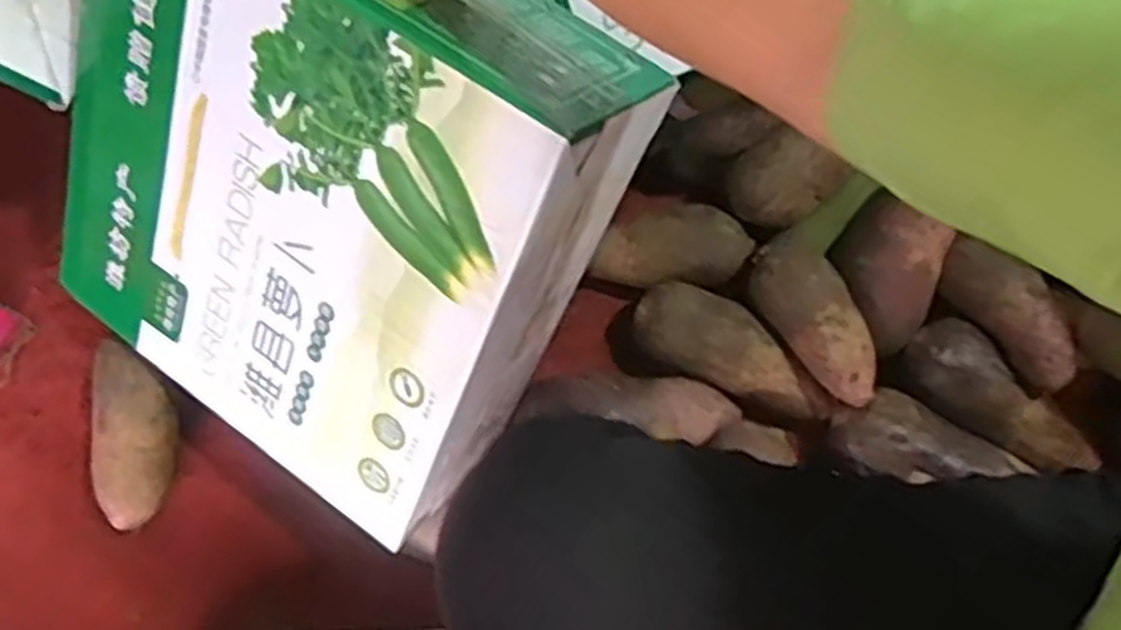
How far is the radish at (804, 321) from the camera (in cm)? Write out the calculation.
Edge pixels: (761, 249), (875, 385)
Real size: about 13.9 cm
Apparent size = sqrt((875 - 761)^2 + (385 - 249)^2) = 177 px
Focal length: about 910 px
Distance = focal length * real size / apparent size = 910 * 13.9 / 177 = 71.5 cm
